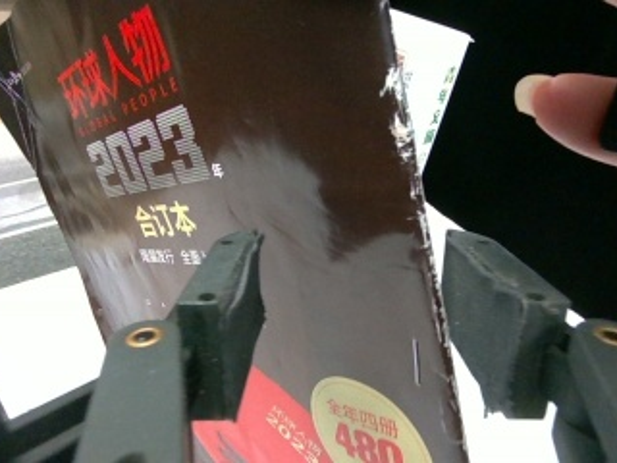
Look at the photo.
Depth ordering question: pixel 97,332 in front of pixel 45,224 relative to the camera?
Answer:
yes
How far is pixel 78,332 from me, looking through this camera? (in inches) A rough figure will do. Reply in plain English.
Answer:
The camera is 14 inches from pixel 78,332.
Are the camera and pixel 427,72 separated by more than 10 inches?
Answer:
no
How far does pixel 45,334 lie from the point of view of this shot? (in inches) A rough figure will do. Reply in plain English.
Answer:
Maybe 14 inches.
